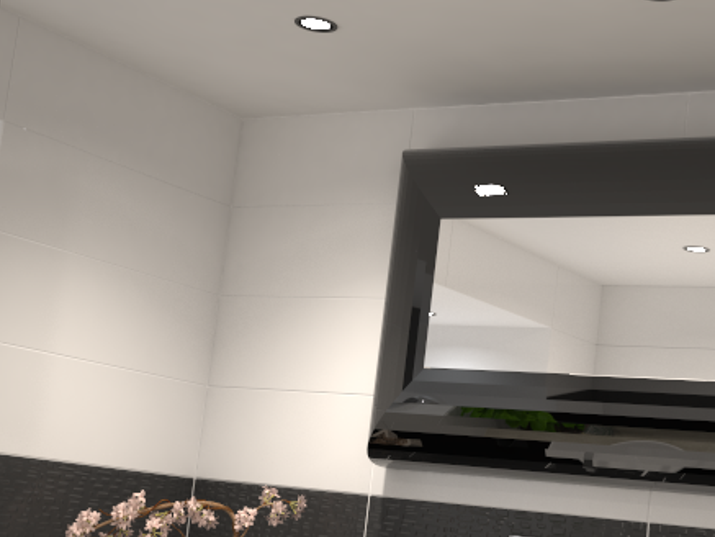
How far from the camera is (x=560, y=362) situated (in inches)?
138

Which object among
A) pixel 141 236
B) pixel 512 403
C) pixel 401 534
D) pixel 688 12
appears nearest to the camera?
pixel 688 12

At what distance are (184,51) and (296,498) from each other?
1290mm

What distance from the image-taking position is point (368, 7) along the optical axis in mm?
3479

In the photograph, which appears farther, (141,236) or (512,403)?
(141,236)

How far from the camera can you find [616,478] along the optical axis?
11.5 ft

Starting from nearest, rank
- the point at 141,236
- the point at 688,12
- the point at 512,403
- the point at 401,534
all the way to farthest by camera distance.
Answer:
the point at 688,12 → the point at 512,403 → the point at 401,534 → the point at 141,236

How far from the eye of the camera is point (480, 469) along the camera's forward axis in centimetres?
375

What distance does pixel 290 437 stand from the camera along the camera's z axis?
4.26m

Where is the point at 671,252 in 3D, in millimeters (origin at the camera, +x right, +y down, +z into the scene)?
(745, -39, 3399)

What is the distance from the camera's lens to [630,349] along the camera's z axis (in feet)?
11.2

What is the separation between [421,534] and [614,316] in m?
0.90

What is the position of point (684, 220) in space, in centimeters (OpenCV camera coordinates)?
(78, -12, 340)

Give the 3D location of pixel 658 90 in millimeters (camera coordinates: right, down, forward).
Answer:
(790, -468, 3781)

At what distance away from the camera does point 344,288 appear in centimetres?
427

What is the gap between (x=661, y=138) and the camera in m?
3.77

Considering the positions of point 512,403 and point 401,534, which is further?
point 401,534

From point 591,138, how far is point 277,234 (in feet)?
3.48

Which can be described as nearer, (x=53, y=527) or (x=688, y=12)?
(x=688, y=12)

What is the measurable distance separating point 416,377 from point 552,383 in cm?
40

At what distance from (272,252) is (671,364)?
151 cm

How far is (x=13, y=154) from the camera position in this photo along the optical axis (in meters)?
3.89

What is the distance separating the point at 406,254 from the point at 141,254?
0.84 meters
